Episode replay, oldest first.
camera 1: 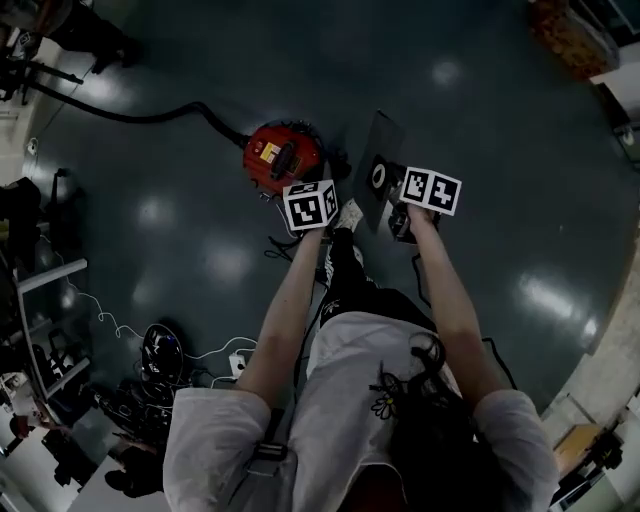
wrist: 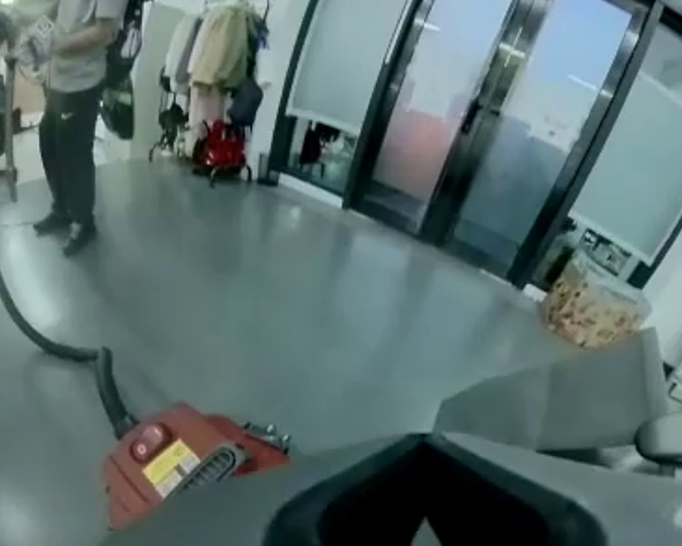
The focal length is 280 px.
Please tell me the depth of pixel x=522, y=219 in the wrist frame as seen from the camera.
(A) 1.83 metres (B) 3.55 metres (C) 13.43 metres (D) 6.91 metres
(A) 1.83 metres
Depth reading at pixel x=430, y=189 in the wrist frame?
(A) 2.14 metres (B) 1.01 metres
(A) 2.14 metres
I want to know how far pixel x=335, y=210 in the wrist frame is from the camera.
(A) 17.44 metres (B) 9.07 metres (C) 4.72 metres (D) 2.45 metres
(D) 2.45 metres
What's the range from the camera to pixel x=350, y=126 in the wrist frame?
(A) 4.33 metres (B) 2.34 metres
(B) 2.34 metres
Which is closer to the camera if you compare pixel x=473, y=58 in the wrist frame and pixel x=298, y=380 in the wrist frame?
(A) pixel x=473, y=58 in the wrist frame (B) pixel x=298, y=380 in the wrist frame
(B) pixel x=298, y=380 in the wrist frame
